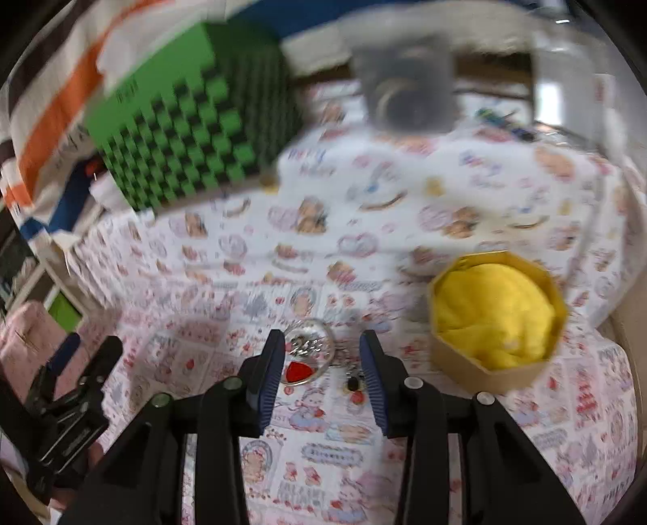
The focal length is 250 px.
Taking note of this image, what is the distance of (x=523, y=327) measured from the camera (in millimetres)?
147

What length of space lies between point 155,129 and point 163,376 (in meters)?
0.245

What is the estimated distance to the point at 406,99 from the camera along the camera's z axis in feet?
0.454

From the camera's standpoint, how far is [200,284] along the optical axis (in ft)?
1.034

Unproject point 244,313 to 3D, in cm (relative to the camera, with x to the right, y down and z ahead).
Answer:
(-8.6, 4.5, 26.4)

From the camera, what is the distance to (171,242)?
26.8 cm

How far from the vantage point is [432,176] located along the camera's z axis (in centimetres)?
15.5

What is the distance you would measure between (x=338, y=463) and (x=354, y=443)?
19 millimetres

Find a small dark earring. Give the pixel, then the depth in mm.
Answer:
(353, 383), 181 mm

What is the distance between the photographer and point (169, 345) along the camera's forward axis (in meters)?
0.245

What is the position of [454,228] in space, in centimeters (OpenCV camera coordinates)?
(11.3, -3.8, 18.8)

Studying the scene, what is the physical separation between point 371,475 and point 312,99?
34.6 cm

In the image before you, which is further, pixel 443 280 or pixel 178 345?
pixel 178 345

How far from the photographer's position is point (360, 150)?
0.161 meters

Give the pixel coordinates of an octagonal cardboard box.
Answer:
(495, 319)

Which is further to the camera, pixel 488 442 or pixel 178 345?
pixel 178 345

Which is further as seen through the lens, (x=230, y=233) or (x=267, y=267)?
(x=267, y=267)

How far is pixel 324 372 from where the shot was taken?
19.5 cm

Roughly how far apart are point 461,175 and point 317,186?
0.111 m
